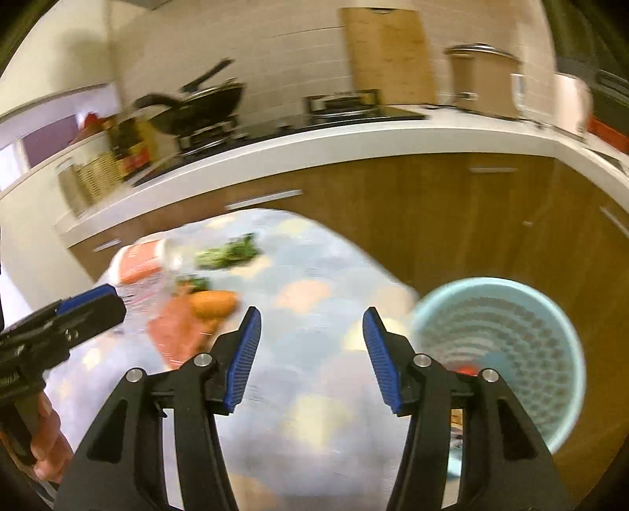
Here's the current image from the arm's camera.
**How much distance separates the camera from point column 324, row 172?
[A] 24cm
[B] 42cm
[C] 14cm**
B

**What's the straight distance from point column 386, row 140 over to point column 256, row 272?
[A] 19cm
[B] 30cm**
B

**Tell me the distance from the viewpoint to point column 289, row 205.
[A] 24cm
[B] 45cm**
B

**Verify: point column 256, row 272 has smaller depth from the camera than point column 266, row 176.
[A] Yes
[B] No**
A

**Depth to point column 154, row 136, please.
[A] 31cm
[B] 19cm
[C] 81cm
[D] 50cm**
C

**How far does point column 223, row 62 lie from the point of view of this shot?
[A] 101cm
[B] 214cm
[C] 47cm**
C

